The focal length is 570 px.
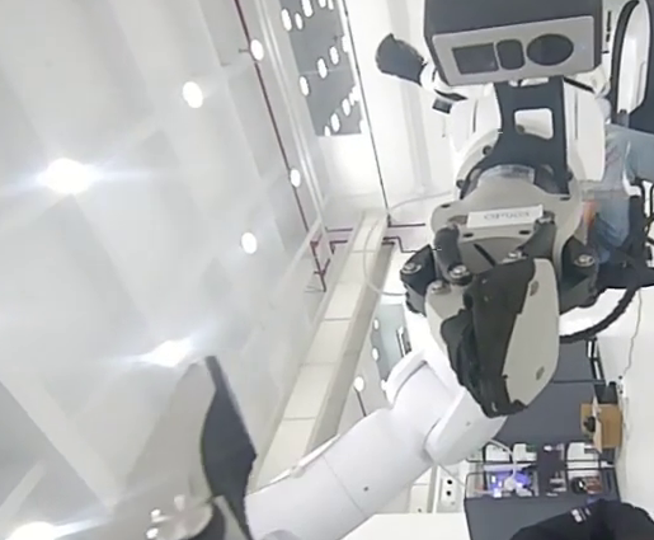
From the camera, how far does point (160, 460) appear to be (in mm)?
102

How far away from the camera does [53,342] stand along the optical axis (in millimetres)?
4536

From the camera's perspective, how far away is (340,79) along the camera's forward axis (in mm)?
7112

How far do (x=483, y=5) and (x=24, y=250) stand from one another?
4.673 metres

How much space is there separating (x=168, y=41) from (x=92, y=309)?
241.6cm

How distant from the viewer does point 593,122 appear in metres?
0.329

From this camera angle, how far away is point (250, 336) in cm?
622.2

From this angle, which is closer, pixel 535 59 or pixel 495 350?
pixel 495 350

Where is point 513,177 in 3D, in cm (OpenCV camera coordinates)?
(9.6, -4.6, 27.7)

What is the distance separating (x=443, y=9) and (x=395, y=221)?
7128 mm

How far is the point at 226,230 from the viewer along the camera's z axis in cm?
602.5

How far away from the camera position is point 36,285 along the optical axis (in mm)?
4501

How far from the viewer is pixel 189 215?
5629 mm

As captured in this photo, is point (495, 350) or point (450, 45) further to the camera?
point (450, 45)

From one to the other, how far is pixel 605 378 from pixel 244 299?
12.044 ft

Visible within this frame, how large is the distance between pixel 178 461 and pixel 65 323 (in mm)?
4863

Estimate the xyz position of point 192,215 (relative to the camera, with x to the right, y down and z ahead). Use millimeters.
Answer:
(-1085, -443, 5631)

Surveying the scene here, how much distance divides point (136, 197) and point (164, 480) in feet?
17.427

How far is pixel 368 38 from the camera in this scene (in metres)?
6.866

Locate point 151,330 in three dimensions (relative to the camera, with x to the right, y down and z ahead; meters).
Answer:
(-1.349, 0.549, 5.230)
